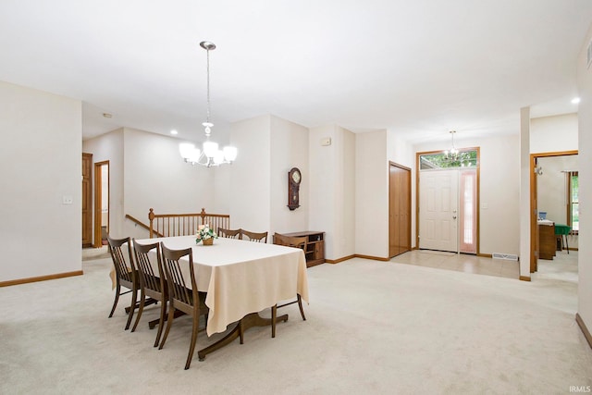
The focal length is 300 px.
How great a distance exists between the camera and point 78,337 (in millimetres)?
2623

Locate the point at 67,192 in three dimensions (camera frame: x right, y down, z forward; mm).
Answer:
(-3527, -71, 4594)

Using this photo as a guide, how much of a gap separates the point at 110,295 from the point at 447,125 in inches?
245

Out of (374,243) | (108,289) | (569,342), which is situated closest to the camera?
(569,342)

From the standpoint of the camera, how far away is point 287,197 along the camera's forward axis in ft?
18.4

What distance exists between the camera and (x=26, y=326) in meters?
2.84

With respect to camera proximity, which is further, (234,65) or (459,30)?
(234,65)

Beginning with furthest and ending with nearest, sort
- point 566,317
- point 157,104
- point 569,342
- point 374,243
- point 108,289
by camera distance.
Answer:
point 374,243 > point 157,104 > point 108,289 > point 566,317 > point 569,342

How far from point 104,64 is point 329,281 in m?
4.03

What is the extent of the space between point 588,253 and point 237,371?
124 inches

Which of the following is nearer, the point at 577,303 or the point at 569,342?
the point at 569,342

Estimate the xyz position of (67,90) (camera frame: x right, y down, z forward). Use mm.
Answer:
(-3269, -1532, 4258)

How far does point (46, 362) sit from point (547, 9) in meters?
4.77

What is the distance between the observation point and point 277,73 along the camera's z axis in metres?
3.59

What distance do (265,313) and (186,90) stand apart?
10.2 feet

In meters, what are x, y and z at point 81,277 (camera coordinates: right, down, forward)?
(-3.31, 1.23, 4.61)

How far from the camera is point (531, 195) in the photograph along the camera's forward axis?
473cm

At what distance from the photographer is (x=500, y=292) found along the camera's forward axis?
4027mm

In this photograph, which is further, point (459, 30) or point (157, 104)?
point (157, 104)

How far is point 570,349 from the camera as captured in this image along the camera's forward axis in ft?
8.13

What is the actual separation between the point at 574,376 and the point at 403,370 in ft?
3.85

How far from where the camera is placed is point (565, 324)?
9.80 feet

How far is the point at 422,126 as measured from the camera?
5887 mm
